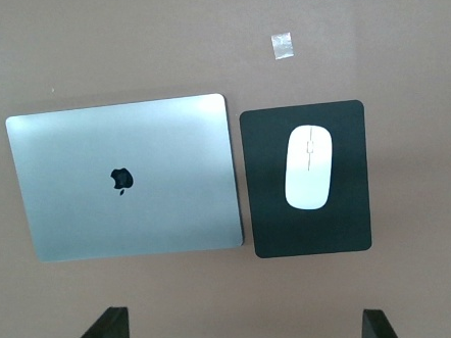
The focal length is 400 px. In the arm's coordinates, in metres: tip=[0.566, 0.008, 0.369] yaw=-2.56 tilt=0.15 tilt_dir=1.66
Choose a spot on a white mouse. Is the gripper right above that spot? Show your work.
White mouse: pixel (310, 141)
Where the gripper would land: (283, 153)
Offset right in the image: about 0.037 m
Offset up in the image: about 0.018 m
Image right, in the arm's axes = (cos(yaw), sin(yaw)) = (cos(-2.56), sin(-2.56)) = (-0.836, -0.549)
Image up, in the arm's axes = (-sin(yaw), cos(yaw)) = (0.549, -0.836)
Move = offset right * image right + offset up * image up = 0.037 * (-0.836, -0.549) + 0.018 * (0.549, -0.836) = (-0.021, -0.035) m
Goal = tip + move = (0.566, 0.008) + (-0.021, -0.035) = (0.545, -0.027) m
Length of the move = sqrt((-0.021)^2 + (-0.035)^2) = 0.041 m
Lined up (within 0.02 m)? 0.041 >= 0.02, so no
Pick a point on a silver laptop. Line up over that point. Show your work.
Silver laptop: pixel (131, 179)
Where the gripper would land: (283, 153)
Offset right in the image: about -0.209 m
Offset up in the image: about -0.031 m
Image right, in the arm's axes = (cos(yaw), sin(yaw)) = (cos(-2.56), sin(-2.56)) = (-0.836, -0.549)
Image up, in the arm's axes = (-sin(yaw), cos(yaw)) = (0.549, -0.836)
Move = offset right * image right + offset up * image up = -0.209 * (-0.836, -0.549) + (-0.031) * (0.549, -0.836) = (0.158, 0.141) m
Goal = tip + move = (0.566, 0.008) + (0.158, 0.141) = (0.724, 0.149) m
Length of the move = sqrt(0.158^2 + 0.141^2) = 0.212 m
Lined up before moving (within 0.02 m)? 0.212 >= 0.02, so no
